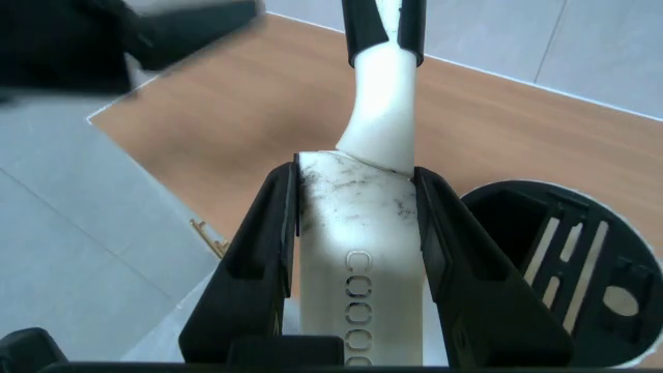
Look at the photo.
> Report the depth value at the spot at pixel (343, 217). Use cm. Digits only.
12.5
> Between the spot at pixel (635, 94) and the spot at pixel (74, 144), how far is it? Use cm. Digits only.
112.6
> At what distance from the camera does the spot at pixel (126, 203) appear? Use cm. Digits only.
95.3
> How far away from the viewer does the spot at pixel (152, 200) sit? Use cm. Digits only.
100.4
